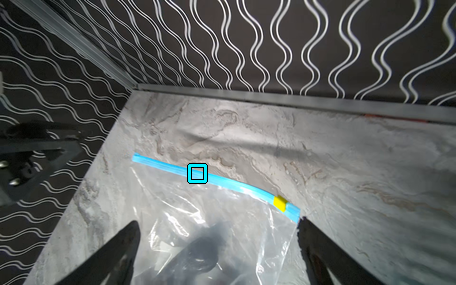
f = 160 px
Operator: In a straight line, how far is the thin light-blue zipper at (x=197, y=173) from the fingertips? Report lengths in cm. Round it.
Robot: 21
